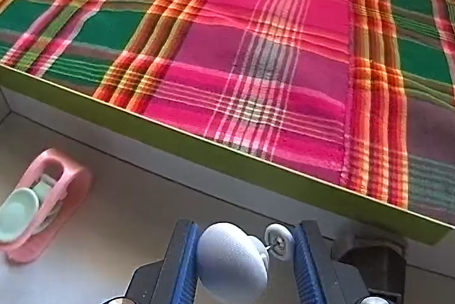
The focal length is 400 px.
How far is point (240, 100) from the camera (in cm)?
19.2
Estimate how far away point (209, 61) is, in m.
0.207
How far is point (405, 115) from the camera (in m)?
0.195
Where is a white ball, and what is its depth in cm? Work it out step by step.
Location: (232, 259)
Endpoints: (197, 245), (266, 285)
Size in pixels = √((266 − 197)² + (285 − 245)²) = 80 px
Real size ≈ 2.1 cm
Distance = focal length × real size / size in pixels = 400 × 2.1 / 80 = 10.5 cm
